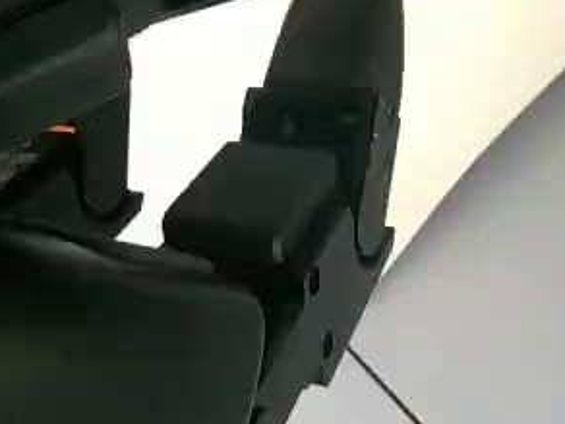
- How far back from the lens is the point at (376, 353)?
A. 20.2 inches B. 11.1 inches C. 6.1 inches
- A.
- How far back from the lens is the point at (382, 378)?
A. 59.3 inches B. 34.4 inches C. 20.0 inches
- C.
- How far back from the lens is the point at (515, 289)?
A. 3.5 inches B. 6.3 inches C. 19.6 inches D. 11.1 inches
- C.
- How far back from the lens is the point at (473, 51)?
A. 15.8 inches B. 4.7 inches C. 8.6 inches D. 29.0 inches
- A.
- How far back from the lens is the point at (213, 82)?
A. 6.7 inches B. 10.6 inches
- B.
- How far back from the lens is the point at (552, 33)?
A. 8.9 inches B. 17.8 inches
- B.
